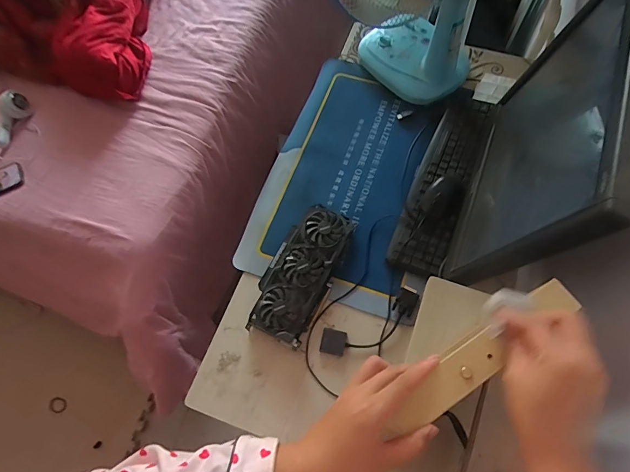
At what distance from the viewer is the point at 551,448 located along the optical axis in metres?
0.296

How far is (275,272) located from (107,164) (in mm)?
707

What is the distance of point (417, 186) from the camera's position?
83.8 cm

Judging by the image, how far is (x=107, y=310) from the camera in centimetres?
156.6

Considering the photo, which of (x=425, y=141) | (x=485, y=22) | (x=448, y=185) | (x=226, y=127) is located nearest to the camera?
(x=448, y=185)

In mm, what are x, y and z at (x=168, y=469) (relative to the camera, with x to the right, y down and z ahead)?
(-122, 194, 326)

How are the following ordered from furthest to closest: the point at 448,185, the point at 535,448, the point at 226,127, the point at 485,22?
1. the point at 485,22
2. the point at 226,127
3. the point at 448,185
4. the point at 535,448

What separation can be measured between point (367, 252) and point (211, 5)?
1134mm

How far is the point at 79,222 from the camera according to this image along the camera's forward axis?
1069 millimetres

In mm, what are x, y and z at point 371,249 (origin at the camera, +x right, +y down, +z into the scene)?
(119, 28, 801)

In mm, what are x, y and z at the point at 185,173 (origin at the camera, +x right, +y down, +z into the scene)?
(-370, -181, 1122)

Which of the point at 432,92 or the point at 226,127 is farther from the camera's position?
the point at 226,127

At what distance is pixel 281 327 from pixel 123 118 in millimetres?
1007

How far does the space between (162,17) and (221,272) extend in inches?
36.15

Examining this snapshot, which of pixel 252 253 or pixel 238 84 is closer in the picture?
pixel 252 253

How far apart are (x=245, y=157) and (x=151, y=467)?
111.4cm

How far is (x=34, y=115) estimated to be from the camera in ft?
3.969

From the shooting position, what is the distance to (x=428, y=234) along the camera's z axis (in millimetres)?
777

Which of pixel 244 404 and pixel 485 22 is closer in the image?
pixel 244 404

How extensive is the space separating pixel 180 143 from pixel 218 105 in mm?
170

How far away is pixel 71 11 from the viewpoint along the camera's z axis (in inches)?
45.37

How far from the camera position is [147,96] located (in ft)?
4.015

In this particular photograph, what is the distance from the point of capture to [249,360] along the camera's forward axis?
2.392 feet
